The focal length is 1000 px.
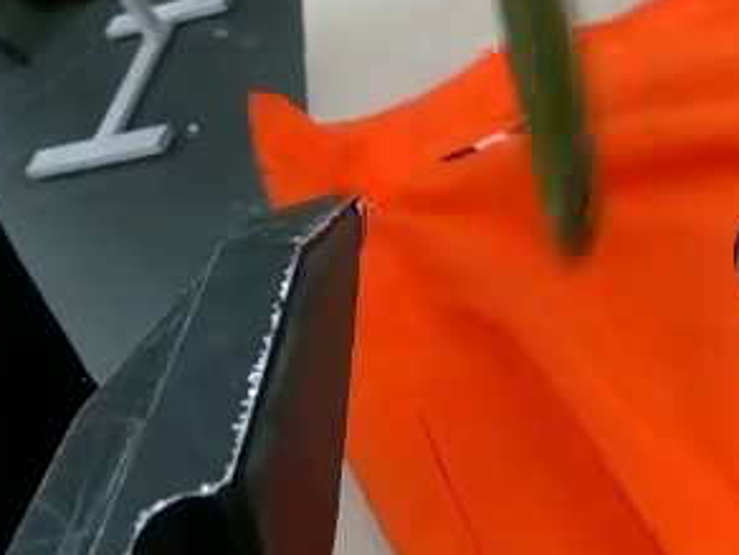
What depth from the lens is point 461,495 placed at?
24.6 cm

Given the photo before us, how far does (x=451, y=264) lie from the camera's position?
11.62 inches

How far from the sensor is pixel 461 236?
0.30m

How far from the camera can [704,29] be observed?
1.047 feet

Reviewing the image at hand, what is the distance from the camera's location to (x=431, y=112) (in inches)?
14.14

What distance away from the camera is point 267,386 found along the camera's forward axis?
0.07m

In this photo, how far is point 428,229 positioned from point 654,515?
0.12 metres

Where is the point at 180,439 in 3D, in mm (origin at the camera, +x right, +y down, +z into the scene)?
(-11, 10, 64)

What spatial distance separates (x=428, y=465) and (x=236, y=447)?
0.647 ft

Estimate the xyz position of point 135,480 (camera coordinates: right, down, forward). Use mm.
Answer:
(-14, 12, 63)

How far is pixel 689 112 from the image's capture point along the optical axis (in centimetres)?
29.2

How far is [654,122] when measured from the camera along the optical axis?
0.29m

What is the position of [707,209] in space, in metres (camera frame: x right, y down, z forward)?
(0.095, -0.019, 0.273)

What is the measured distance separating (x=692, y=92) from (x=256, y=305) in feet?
0.84

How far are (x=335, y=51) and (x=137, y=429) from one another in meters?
0.38

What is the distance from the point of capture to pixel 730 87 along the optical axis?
293mm
